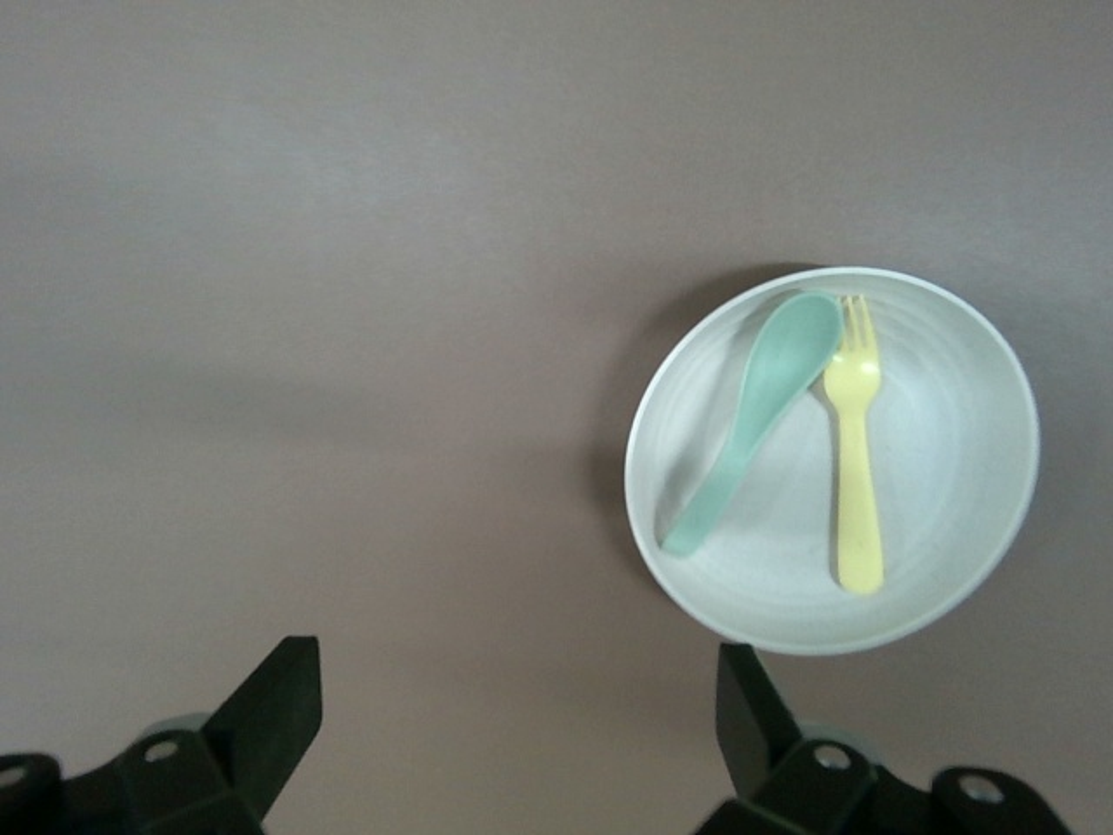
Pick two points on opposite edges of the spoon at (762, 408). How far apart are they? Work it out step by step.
Real span: about 14.4 cm
Edges: (691, 552), (821, 292)
Apparent span = sqrt((821 - 691)^2 + (552 - 292)^2) = 291 px
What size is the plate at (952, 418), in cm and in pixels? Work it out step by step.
Real span: about 20.0 cm
Edges: (626, 460), (1037, 460)
Apparent span = 1037 - 626 = 411 px
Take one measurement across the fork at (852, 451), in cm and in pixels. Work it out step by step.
Real span: about 15.8 cm
Edges: (851, 296), (854, 592)
Apparent span = sqrt((854 - 851)^2 + (592 - 296)^2) = 296 px
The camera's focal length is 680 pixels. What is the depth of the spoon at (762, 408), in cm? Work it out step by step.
Distance = focal length * real span / apparent span = 680 * 14.4 / 291 = 33.6 cm
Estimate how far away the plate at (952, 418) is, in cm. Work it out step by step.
Distance = focal length * real span / apparent span = 680 * 20.0 / 411 = 33.1 cm
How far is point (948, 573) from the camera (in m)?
0.352
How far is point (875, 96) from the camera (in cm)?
30.7
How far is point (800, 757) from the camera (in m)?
0.108
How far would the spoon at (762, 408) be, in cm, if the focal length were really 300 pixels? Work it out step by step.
Distance = focal length * real span / apparent span = 300 * 14.4 / 291 = 14.8 cm
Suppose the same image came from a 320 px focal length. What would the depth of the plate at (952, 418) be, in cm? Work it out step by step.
Distance = focal length * real span / apparent span = 320 * 20.0 / 411 = 15.6 cm
